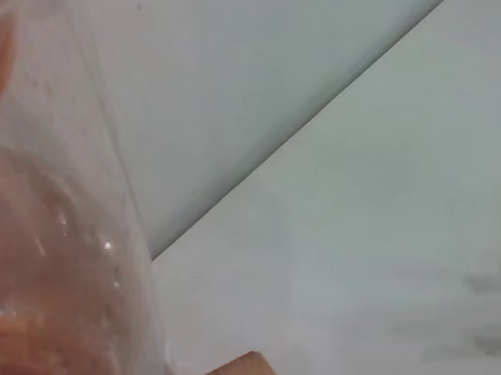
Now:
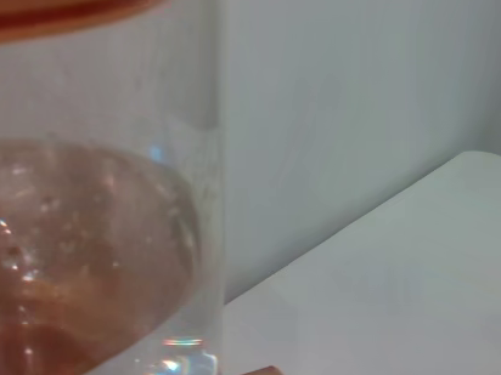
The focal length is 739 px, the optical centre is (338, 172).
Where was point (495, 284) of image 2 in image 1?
[491, 150]
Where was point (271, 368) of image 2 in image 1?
[252, 354]
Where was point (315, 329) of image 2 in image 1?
[308, 222]
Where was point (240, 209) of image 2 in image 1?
[214, 105]
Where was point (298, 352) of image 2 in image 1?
[292, 250]
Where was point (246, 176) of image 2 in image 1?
[215, 70]
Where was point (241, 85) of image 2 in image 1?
out of view
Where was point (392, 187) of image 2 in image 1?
[377, 47]
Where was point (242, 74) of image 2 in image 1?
out of view
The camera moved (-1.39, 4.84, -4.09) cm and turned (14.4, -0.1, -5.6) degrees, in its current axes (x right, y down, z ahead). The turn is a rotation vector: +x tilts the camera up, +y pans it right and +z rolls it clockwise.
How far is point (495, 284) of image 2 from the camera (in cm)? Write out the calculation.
Match in image 1: (491, 150)
Lens distortion: small
With the camera's turn undone = (491, 150) rotated by (-14.4, 0.1, 5.6) degrees = (489, 354)
Parallax in y = 354 - 284 = 70 px
Pixels from centre = 354 - 172 = 182 px
Depth = (focal length * move down - pixels from centre * move ahead) / parallax = (739 * 4.84 - 182 * (-4.09)) / 70 = (3576.76 - (-744.38)) / 70 = 4321.14 / 70 = 61.7 cm
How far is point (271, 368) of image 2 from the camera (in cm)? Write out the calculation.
Match in image 1: (252, 354)
Lens distortion: small
With the camera's turn undone = (252, 354) rotated by (-14.4, 0.1, 5.6) degrees = (216, 558)
Parallax in y = 558 - 368 = 190 px
Pixels from centre = 558 - 172 = 386 px
Depth = (focal length * move down - pixels from centre * move ahead) / parallax = (739 * 4.84 - 386 * (-4.09)) / 190 = (3576.76 - (-1578.74)) / 190 = 5155.5 / 190 = 27.1 cm
